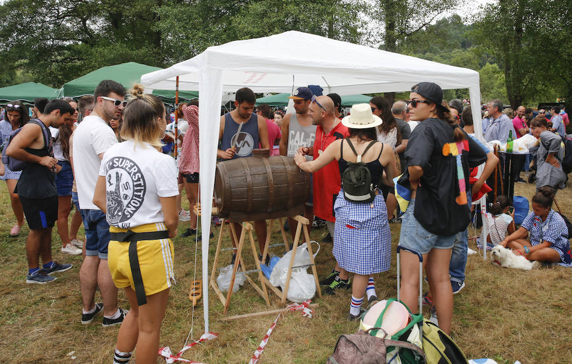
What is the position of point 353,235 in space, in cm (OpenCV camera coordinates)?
(56, 44, 300)

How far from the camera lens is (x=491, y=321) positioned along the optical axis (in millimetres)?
3018

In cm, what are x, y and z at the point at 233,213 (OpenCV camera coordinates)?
(-45, 27, 310)

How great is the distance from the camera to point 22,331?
301cm

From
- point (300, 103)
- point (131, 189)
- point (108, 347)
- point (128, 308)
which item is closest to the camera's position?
point (131, 189)

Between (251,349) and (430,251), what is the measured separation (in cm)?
151

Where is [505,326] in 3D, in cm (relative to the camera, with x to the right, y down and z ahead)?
(178, 117, 293)

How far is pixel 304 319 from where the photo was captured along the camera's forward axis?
311 cm

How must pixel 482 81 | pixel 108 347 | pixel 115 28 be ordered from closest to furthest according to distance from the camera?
pixel 108 347, pixel 115 28, pixel 482 81

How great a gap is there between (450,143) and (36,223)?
3853 mm

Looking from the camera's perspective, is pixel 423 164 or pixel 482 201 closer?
pixel 423 164

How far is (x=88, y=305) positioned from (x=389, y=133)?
12.6ft

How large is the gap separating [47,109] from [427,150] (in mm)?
3541

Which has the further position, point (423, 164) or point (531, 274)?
point (531, 274)

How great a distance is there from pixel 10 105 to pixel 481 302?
588 cm

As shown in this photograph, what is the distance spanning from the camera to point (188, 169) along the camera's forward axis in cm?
501

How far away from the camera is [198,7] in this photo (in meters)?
18.5

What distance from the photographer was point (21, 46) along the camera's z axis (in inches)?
812

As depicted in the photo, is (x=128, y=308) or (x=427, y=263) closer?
(x=427, y=263)

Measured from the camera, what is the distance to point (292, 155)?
4.25 metres

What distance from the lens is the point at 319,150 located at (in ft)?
11.9

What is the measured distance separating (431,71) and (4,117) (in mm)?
9837

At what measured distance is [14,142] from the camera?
11.3 ft
